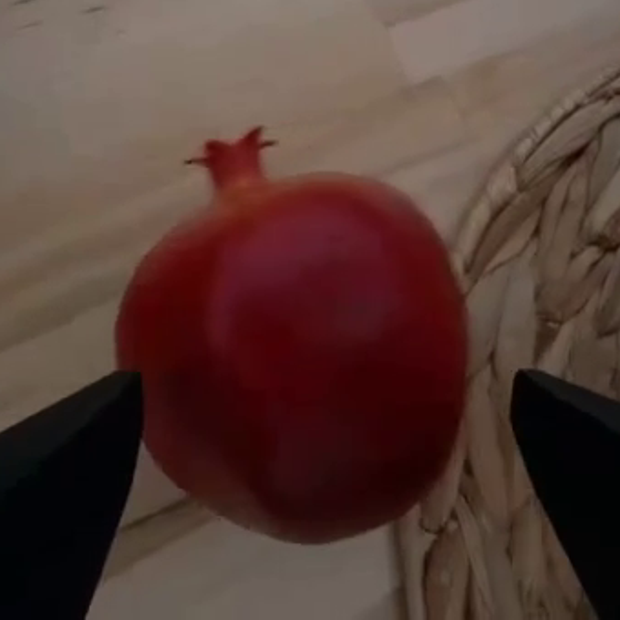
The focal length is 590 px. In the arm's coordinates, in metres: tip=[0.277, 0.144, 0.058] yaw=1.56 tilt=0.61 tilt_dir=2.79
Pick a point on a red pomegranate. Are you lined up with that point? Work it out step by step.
Red pomegranate: at (296, 347)
Where the gripper would land if it went straight down: (337, 397)
Offset right in the picture ≈ -0.010 m
Offset up in the picture ≈ 0.008 m
Picture right, in the arm's axes = (cos(yaw), sin(yaw)) = (cos(1.56), sin(1.56)) = (0.011, 1.000)
Picture up, in the arm's axes = (-sin(yaw), cos(yaw)) = (-1.000, 0.011)
Move = offset right · picture right + offset up · picture up = -0.010 · (0.011, 1.000) + 0.008 · (-1.000, 0.011) = (-0.008, -0.010) m
Target = tip + move = (0.277, 0.144) + (-0.008, -0.010) = (0.269, 0.134) m
Length of the move = √((-0.008)² + (-0.010)²) = 0.013 m
Lined up (within 0.02 m)? 0.013 < 0.02, so yes
